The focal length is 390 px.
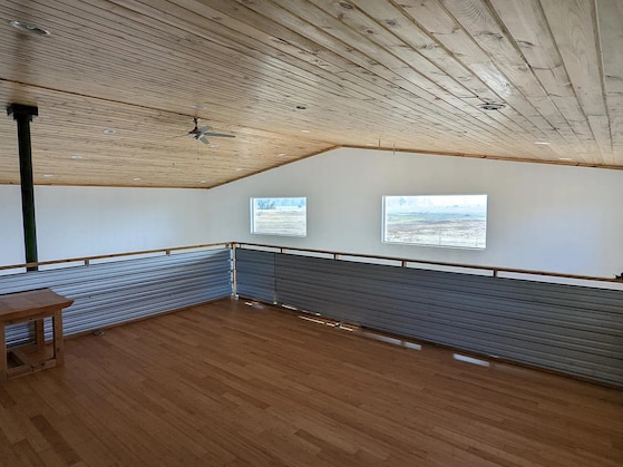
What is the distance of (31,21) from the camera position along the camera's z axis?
6.73 feet

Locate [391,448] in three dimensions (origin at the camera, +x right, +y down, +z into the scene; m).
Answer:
(0.57, 1.54, 2.85)

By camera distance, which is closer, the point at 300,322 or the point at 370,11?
the point at 370,11

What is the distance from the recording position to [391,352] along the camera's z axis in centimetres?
464

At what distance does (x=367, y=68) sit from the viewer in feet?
7.51

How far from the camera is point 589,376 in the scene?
12.9ft

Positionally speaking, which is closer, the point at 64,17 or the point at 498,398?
the point at 64,17

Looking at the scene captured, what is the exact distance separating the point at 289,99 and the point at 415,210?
5.02 meters

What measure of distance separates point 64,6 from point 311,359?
380 cm

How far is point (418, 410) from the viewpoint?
338 centimetres

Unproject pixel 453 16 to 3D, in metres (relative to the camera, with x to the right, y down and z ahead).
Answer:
(0.49, -0.75, 1.37)

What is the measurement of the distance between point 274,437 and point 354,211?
6248 mm

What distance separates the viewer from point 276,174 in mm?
9988

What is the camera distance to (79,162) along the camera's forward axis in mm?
6965

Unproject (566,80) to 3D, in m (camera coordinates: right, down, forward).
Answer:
(1.20, -0.72, 1.88)

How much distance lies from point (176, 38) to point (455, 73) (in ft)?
5.02

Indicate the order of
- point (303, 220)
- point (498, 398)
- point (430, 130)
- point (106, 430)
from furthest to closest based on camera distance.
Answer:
point (303, 220) → point (430, 130) → point (498, 398) → point (106, 430)

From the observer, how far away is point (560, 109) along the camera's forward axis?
250cm

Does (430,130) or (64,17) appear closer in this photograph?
(64,17)

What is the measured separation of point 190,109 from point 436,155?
190 inches

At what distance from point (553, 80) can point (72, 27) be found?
2.49 metres

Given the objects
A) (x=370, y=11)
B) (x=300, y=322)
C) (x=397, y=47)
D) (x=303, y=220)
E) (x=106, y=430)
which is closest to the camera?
(x=370, y=11)

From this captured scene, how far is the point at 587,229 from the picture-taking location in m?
6.23
